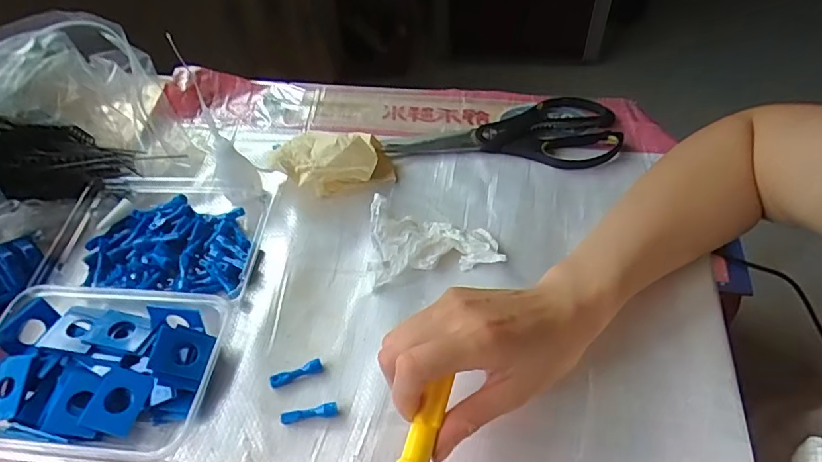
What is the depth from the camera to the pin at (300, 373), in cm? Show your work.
Edge pixels: (269, 383), (323, 364)
Physical size across the view ≈ 4.1 cm
Size in pixels = √((323 − 269)² + (383 − 364)²) = 57 px
Focal length ≈ 520 px
Depth = focal length × physical size ÷ size in pixels = 520 × 4.1 ÷ 57 = 37.4 cm
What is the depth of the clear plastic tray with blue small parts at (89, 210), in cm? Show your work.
Edge pixels: (29, 285), (274, 194)
Physical size across the view ≈ 22.1 cm
Size in pixels = √((274 − 29)² + (285 − 194)²) = 261 px
Depth = focal length × physical size ÷ size in pixels = 520 × 22.1 ÷ 261 = 44.0 cm
